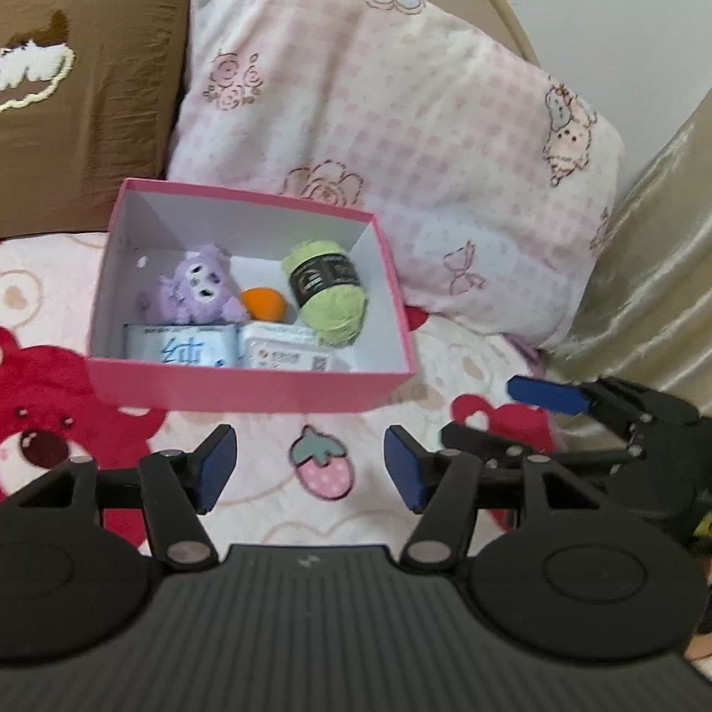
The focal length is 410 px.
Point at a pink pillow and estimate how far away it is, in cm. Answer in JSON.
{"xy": [391, 109], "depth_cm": 39.9}
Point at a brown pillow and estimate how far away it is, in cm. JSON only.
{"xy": [7, 119], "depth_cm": 31.5}
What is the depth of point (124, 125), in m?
0.370
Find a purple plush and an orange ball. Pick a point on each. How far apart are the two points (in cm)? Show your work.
Purple plush: pixel (199, 295), depth ≈ 41.0 cm
Orange ball: pixel (267, 305), depth ≈ 43.9 cm
Gap in the image plane ≈ 6.8 cm
Depth gap = 43.9 − 41.0 = 2.9 cm
Straight-line distance = √(gap in the image plane² + depth gap²) = √(6.8² + 2.9²) = 7.4 cm
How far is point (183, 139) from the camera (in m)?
0.431
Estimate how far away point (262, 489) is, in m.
0.367
